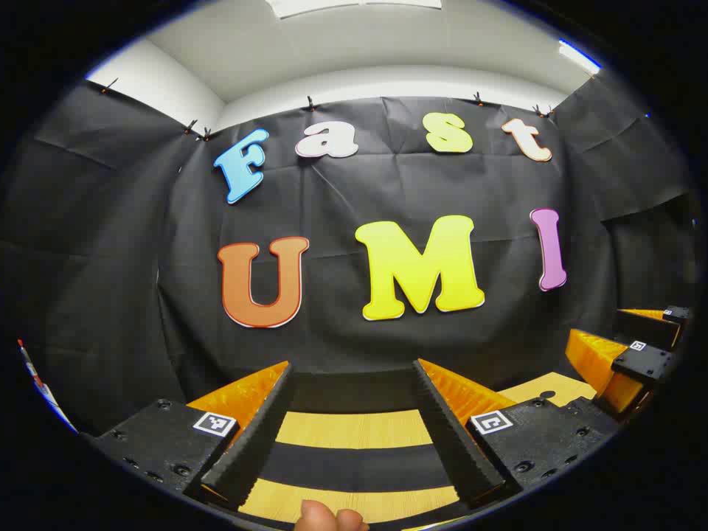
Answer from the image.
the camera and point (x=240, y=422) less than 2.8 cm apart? no
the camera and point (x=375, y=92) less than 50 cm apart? no
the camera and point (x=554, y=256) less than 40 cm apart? no
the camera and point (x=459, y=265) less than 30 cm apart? no
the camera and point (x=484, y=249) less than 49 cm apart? no
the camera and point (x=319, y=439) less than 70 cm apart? yes
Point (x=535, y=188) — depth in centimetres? 67.0 cm
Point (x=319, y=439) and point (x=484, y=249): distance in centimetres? 78.6 cm
